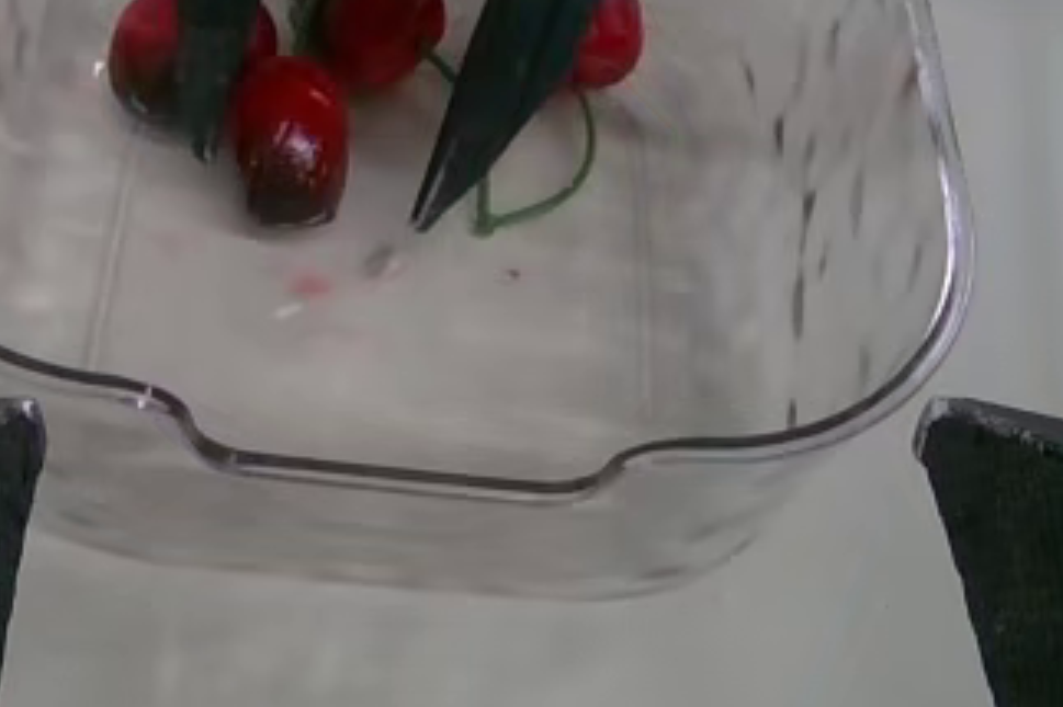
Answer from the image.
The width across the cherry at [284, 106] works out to 0.8 inches.
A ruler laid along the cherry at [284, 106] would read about 1.2 inches.
